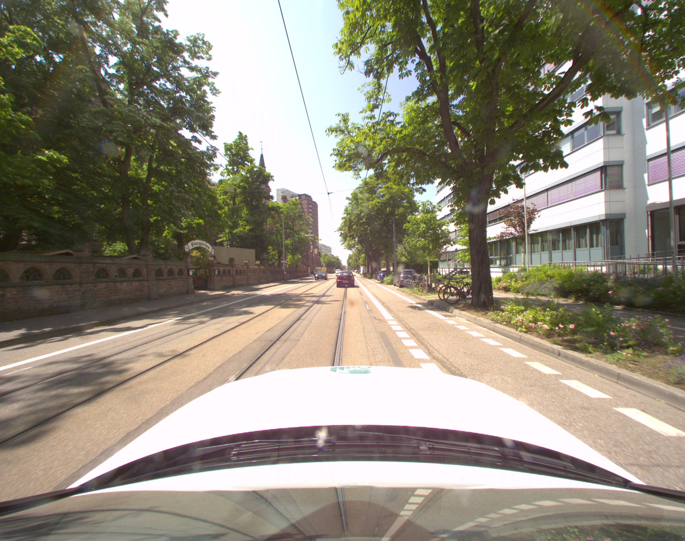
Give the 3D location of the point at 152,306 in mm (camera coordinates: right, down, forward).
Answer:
(-9659, 1854, 12735)

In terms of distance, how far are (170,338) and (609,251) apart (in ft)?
71.1

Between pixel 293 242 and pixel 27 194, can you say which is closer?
pixel 27 194

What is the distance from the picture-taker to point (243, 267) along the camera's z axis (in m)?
27.5

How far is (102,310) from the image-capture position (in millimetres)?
11418

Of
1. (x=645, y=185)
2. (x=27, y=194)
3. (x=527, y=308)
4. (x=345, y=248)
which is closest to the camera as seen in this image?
(x=527, y=308)

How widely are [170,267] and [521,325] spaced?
61.1ft

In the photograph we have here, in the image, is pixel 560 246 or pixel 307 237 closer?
pixel 560 246

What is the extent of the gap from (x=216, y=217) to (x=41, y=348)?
2129 cm

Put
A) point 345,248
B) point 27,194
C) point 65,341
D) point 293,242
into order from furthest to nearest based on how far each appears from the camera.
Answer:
point 345,248 → point 293,242 → point 27,194 → point 65,341

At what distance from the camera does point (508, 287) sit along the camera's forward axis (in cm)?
1426

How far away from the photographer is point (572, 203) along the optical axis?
1696cm

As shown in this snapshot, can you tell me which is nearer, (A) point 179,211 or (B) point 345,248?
(A) point 179,211

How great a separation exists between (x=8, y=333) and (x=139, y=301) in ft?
21.6

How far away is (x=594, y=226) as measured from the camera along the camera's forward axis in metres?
15.9

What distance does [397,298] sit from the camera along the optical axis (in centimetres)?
1329

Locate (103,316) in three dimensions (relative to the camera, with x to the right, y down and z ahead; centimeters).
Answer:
(-949, 184, 997)

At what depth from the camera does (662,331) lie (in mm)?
5366

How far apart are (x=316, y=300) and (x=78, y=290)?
1006cm

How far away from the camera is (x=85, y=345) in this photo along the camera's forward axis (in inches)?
245

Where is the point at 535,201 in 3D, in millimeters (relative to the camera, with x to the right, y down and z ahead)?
(15001, -5335, 20486)

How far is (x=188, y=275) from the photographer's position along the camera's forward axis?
58.8 ft

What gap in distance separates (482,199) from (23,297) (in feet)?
52.4
